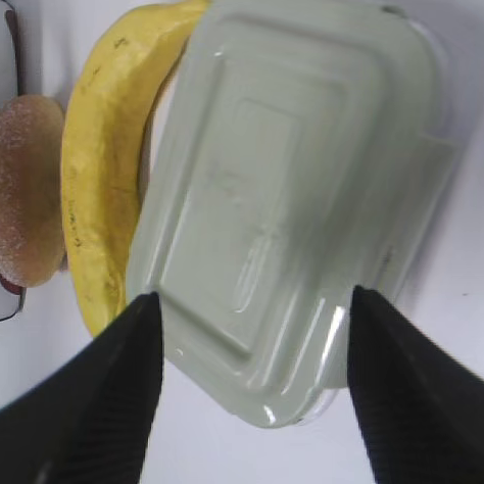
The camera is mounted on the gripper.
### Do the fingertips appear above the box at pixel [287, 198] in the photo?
no

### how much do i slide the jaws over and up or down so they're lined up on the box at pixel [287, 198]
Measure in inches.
0.5 to the right and 0.5 up

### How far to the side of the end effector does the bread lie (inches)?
5.3 to the left

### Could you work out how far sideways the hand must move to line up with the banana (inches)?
3.1 to the left

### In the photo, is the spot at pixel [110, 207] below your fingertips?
no

